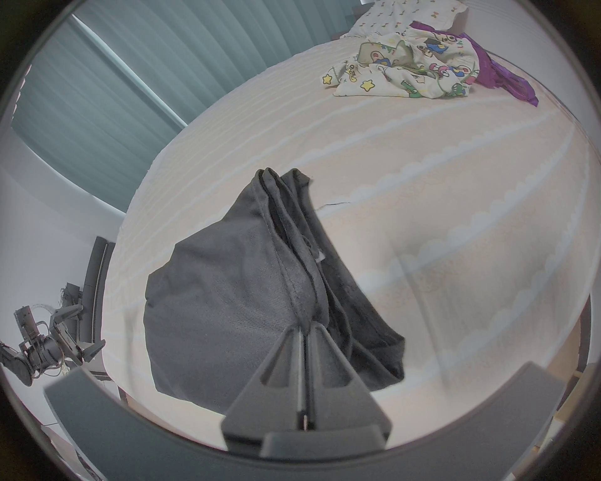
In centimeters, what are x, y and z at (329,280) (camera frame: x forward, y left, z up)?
(12.2, -2.3, -3.1)

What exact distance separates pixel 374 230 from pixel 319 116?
0.216 meters

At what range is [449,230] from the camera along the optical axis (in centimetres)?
10.1

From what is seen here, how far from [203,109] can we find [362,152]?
159.9cm

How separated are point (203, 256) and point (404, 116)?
0.306 metres

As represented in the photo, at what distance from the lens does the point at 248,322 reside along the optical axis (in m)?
0.123

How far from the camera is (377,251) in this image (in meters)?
0.120

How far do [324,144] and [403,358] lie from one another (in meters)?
0.230

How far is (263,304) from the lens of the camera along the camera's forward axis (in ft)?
0.404

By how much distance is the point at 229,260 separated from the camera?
152 mm

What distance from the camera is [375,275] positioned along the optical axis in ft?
0.375

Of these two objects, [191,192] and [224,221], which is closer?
[224,221]

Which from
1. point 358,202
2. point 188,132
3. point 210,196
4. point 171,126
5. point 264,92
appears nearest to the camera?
point 358,202

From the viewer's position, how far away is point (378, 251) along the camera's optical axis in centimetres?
12.0

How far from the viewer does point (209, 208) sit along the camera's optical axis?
0.772ft

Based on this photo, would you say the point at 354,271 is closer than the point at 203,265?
Yes

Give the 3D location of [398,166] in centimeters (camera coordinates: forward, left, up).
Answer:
(13.9, -9.8, 7.5)

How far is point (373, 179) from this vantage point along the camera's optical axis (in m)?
0.144

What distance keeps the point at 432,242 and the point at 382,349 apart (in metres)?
0.086

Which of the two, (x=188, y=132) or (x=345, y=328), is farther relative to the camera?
(x=188, y=132)

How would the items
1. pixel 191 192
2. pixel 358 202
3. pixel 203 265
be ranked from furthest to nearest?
pixel 191 192, pixel 203 265, pixel 358 202

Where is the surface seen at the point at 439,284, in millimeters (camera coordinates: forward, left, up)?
(92, -100, -31)

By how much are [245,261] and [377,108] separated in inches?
10.50
